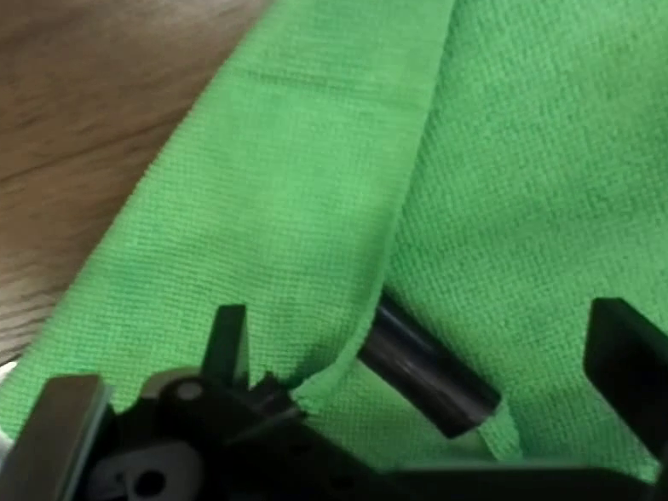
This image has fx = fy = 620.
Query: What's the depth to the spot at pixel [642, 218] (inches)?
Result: The spot at pixel [642, 218] sits about 7.4in away.
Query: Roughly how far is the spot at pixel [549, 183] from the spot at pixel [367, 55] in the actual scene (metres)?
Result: Just about 0.066m.
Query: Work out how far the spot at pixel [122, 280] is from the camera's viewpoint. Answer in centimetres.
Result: Close to 19.6cm.
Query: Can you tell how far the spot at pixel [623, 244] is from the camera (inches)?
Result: Its depth is about 7.5in.
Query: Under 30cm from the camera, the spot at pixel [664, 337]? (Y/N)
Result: Y
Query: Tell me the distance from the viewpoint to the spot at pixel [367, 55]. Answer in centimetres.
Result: Roughly 18.1cm.
